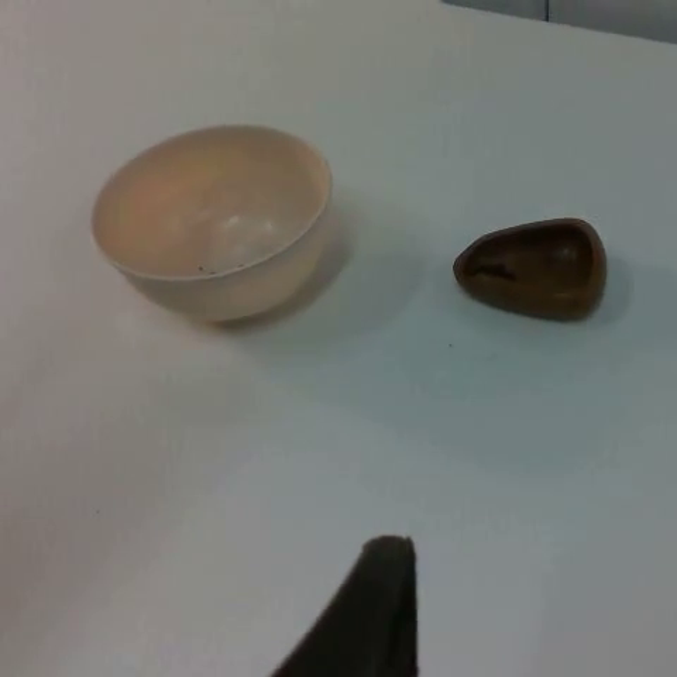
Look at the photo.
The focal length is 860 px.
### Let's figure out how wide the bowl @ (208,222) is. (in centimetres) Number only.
14

